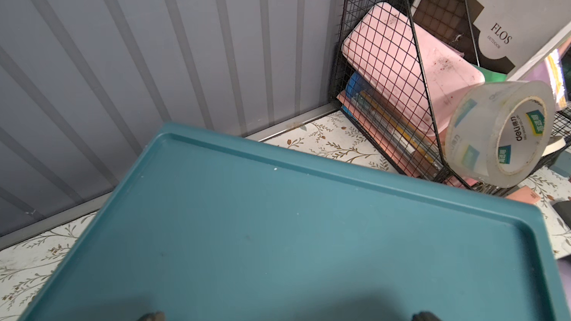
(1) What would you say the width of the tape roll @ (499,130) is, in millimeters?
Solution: The width across the tape roll @ (499,130) works out to 116 mm.
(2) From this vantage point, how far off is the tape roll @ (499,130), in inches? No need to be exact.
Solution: Measured from the camera, the tape roll @ (499,130) is 10 in away.
